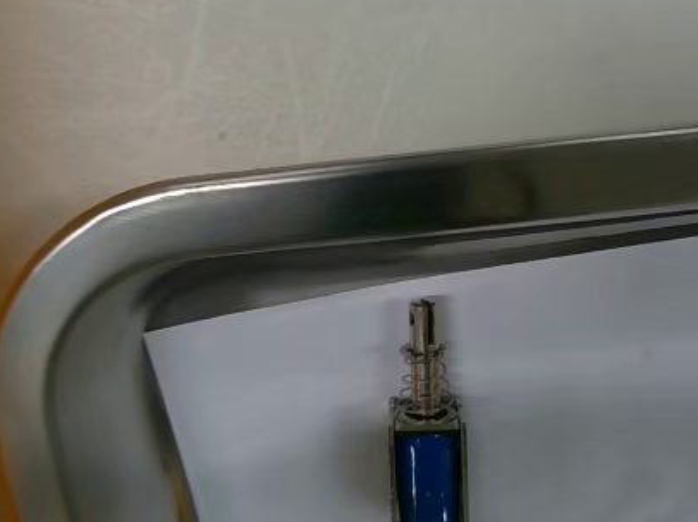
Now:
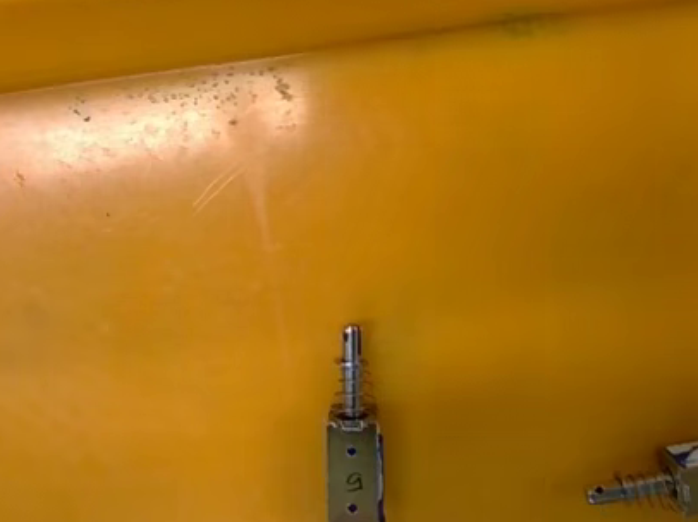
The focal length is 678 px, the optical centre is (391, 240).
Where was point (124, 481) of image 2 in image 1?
out of view
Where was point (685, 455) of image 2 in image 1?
out of view
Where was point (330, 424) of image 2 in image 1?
moved
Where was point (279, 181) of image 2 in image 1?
out of view
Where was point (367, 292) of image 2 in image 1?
out of view
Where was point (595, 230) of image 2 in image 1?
out of view
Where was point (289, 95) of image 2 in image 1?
out of view
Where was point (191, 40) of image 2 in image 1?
out of view
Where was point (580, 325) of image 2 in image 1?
out of view
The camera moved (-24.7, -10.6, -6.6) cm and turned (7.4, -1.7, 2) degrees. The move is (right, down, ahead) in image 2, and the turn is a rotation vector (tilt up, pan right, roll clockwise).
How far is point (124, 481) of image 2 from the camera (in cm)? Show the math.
In image 1: out of view, so can't triangulate
Depth by eye ≈ 18.9 cm
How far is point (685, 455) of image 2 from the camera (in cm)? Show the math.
In image 1: out of view, so can't triangulate
Depth by eye ≈ 18.2 cm
